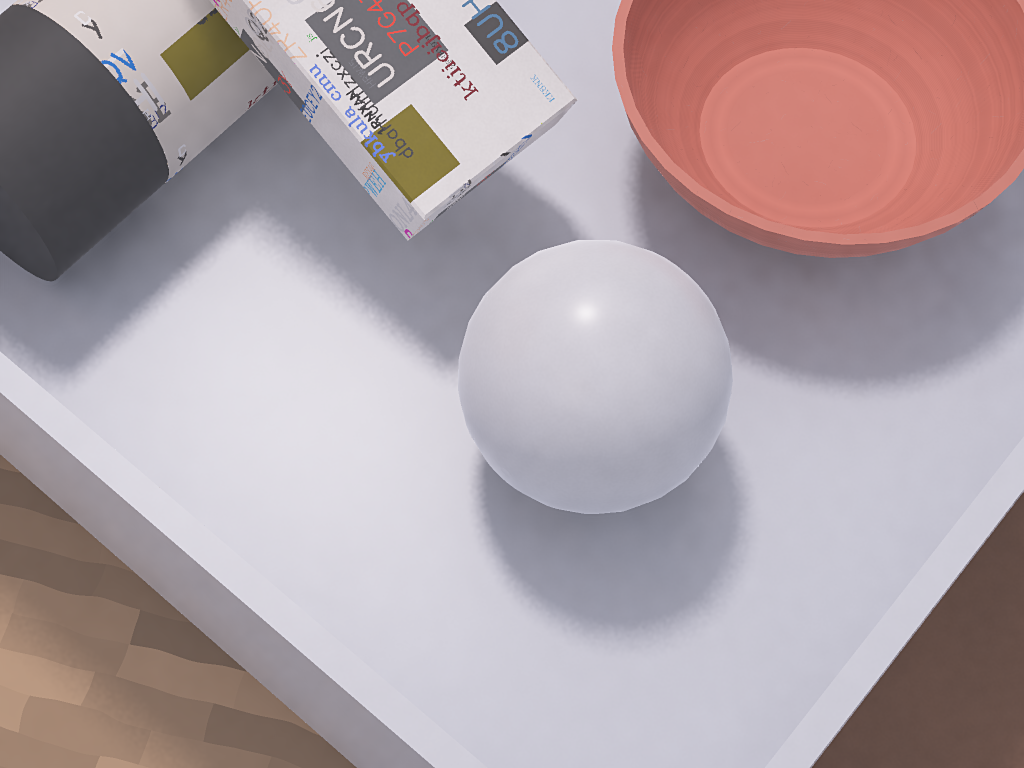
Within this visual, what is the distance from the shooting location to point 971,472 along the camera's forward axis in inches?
17.08

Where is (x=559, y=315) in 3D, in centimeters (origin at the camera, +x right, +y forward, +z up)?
(1.1, 37.8, 1.6)

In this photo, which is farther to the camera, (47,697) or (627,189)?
(627,189)

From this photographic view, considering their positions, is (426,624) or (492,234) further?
(492,234)

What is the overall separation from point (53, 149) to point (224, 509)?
9.9 centimetres

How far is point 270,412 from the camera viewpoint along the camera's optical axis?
1.438ft

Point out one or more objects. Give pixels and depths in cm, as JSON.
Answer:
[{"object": "ball", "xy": [595, 376], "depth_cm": 37.4}]

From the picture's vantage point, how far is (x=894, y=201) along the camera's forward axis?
46.4cm

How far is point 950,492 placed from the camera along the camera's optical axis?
1.415ft

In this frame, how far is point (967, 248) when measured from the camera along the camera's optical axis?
0.464 m

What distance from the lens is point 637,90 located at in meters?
0.452

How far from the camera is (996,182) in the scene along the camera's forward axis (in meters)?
0.425

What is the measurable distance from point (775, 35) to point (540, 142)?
7.7 cm

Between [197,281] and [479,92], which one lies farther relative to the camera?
[197,281]

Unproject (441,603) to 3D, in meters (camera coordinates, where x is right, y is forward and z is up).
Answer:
(-0.018, 0.416, -0.055)

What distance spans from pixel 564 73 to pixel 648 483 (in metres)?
0.152

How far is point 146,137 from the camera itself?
0.427 m

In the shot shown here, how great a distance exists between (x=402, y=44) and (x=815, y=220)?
12.6cm
